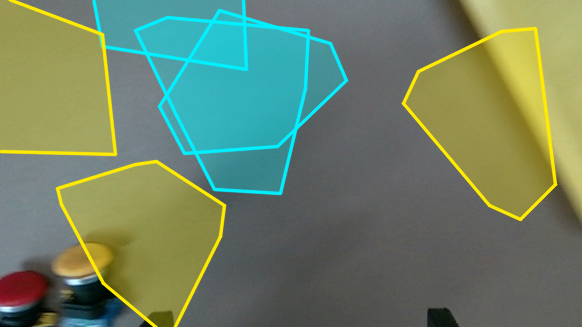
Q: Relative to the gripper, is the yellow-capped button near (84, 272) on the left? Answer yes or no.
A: Yes
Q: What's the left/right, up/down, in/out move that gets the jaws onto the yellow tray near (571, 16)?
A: Getting the fingertips onto the yellow tray near (571, 16) requires moving 167 millimeters right, 139 millimeters up and 124 millimeters forward.
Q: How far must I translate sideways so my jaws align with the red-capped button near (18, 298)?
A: The left/right displacement of the red-capped button near (18, 298) relative to the tool tip is 242 millimeters left.
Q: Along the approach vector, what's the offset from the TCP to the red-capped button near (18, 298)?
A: Depth-wise, along the approach, the red-capped button near (18, 298) lies in front of the fingers by 178 millimeters.
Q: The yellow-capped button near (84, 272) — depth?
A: The depth of the yellow-capped button near (84, 272) is 334 millimeters.
